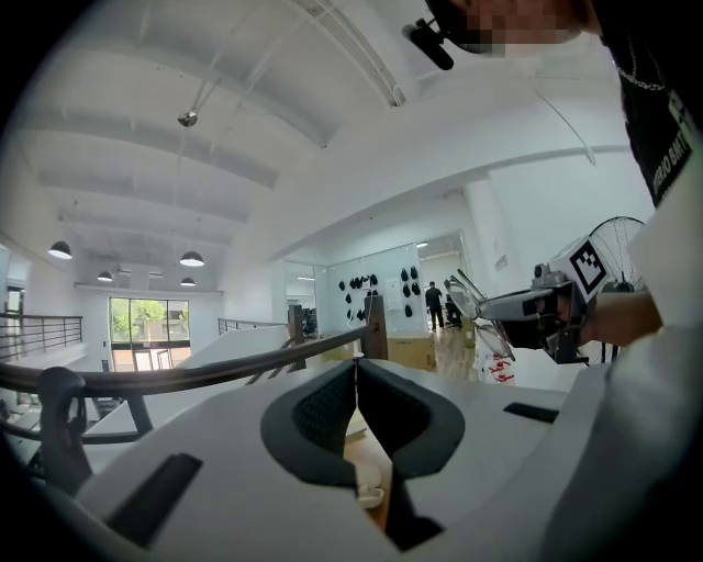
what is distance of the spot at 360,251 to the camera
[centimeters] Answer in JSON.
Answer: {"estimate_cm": 393.9}
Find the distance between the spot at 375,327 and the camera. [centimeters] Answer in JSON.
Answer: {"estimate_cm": 146.4}
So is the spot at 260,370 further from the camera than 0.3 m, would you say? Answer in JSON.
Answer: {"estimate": true}
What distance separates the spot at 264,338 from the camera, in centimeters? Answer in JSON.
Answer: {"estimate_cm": 202.1}
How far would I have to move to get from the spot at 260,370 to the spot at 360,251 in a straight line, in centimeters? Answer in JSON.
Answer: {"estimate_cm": 353.7}
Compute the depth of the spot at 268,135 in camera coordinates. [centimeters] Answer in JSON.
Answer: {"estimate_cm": 183.4}
